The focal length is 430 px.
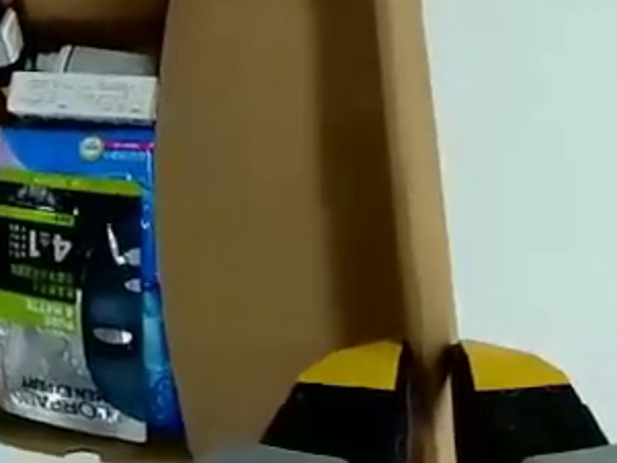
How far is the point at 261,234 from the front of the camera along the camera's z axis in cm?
18.6

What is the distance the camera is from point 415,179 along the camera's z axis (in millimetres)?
116

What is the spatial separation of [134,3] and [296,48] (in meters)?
0.157

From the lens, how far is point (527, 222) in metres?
0.356

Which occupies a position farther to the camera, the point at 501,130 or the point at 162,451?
the point at 501,130

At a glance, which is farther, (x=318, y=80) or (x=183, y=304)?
(x=183, y=304)

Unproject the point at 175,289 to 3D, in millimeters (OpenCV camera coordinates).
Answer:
(-72, 33, 224)

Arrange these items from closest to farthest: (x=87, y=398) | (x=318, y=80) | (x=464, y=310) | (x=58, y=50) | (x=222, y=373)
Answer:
(x=318, y=80)
(x=222, y=373)
(x=87, y=398)
(x=58, y=50)
(x=464, y=310)

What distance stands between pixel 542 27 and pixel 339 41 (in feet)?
1.096

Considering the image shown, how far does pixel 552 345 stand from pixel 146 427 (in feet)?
1.146

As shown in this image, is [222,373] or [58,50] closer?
[222,373]

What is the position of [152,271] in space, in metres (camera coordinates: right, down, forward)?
(-0.096, 0.027, 0.255)

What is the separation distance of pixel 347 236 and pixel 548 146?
302 mm

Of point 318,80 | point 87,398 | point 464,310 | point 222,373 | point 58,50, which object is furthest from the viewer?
point 464,310

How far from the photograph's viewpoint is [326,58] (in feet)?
0.543

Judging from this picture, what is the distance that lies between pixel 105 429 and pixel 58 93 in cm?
21.4

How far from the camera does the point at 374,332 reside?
0.156 m

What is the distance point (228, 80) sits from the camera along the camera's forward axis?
19.8 cm

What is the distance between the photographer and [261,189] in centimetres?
18.6

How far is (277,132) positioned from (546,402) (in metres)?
0.144

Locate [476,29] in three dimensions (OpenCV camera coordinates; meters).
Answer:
(0.154, -0.189, 0.353)

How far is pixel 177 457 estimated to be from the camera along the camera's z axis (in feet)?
0.759

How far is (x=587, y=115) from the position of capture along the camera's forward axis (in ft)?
1.220
